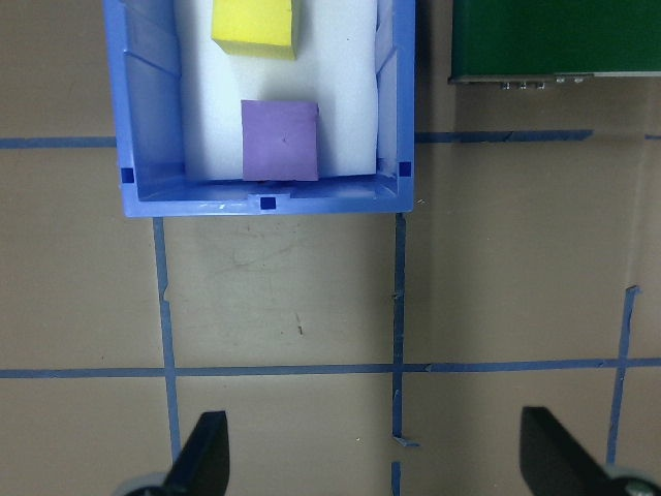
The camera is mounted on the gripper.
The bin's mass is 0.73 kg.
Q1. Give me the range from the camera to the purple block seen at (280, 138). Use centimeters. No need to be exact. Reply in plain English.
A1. Looks like 39 cm.

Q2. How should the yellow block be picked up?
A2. Grip opposite sides gently from above.

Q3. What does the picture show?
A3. A top-down view of a brown surface marked with tape, with a plastic bin holding two blocks, a green object at the top right, and dark gripper fingers at the bottom.

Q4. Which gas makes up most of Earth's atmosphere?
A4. Nitrogen

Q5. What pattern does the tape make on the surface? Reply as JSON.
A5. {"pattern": "grid", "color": "blue"}

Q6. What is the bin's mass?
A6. 0.73 kg

